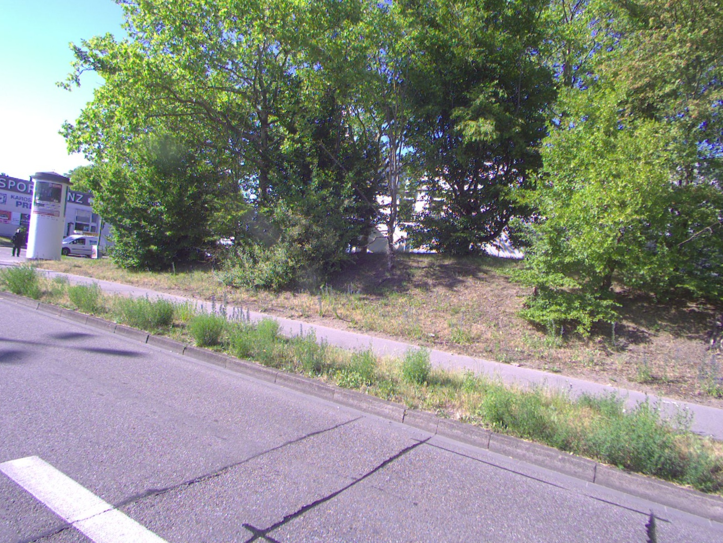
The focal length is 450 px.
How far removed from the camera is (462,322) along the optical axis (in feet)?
34.3

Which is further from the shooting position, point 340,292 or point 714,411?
point 340,292

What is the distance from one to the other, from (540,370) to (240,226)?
37.9ft

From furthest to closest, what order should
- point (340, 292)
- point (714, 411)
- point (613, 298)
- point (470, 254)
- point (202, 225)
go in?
point (202, 225), point (470, 254), point (340, 292), point (613, 298), point (714, 411)

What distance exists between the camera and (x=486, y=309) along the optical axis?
37.3 feet

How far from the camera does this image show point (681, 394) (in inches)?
289

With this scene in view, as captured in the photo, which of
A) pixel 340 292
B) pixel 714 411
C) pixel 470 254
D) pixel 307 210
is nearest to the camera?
pixel 714 411

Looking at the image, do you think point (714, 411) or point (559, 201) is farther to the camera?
point (559, 201)

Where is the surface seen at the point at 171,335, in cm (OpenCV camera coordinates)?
(-339, 109, 793)

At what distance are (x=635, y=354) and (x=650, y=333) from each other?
99 cm

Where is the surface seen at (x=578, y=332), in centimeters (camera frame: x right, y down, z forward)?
(458, 125, 938)

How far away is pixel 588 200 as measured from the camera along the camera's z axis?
9366 mm

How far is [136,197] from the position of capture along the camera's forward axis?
53.7ft

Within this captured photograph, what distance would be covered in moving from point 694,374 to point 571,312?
2404 millimetres

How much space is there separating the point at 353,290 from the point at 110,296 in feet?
20.6

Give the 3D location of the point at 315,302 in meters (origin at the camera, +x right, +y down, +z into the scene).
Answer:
(-1.22, 0.78, 11.67)

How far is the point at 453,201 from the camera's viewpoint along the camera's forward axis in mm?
15397

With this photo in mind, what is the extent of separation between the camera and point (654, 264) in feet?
30.3

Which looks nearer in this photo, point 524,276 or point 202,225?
point 524,276

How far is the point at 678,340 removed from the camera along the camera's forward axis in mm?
9108

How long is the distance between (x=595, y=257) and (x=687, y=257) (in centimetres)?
280

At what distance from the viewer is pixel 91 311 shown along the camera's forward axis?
9.29 m

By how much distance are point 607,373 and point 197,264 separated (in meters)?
14.5
